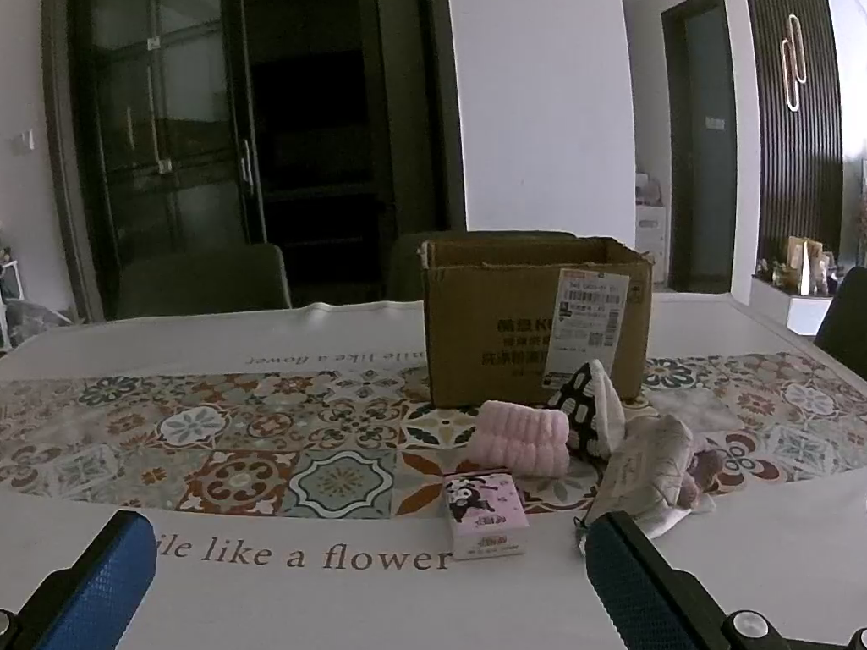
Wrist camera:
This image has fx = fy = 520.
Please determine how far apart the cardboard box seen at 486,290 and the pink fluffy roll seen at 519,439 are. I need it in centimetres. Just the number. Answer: 16.1
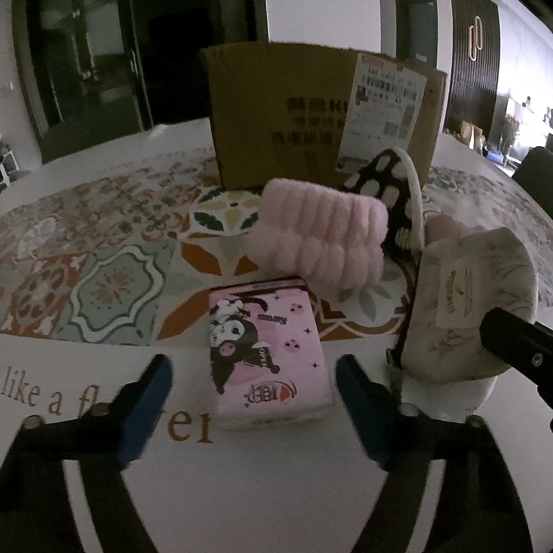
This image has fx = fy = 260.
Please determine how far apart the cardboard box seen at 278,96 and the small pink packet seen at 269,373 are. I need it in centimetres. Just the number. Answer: 21.4
